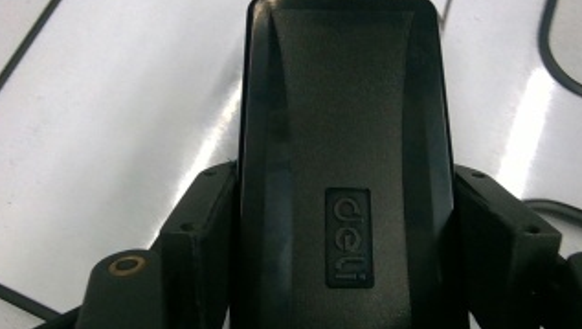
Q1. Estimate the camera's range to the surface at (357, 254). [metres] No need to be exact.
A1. Roughly 0.07 metres.

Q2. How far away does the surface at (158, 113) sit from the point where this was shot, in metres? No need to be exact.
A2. Roughly 0.13 metres.

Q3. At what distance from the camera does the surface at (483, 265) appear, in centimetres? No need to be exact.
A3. The surface at (483, 265) sits about 7 centimetres away.

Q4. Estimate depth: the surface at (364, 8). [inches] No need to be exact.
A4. I'd estimate 4 inches.

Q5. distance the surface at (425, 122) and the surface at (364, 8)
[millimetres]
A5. Straight line: 30 millimetres.

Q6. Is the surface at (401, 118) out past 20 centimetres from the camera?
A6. Nope.

